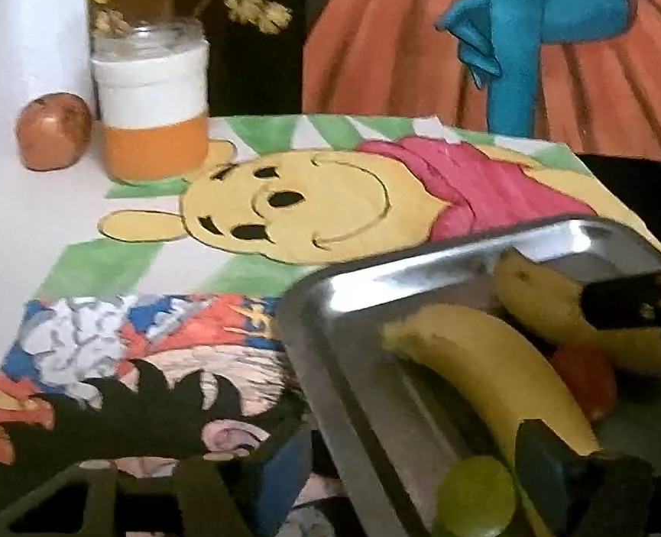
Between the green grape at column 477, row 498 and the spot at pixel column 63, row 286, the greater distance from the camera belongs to the spot at pixel column 63, row 286.
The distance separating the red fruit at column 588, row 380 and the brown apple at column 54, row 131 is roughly 387 mm.
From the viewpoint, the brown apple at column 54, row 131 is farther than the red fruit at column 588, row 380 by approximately 192 mm.
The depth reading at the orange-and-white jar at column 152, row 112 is 352 mm.
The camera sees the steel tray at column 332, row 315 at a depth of 255 mm.
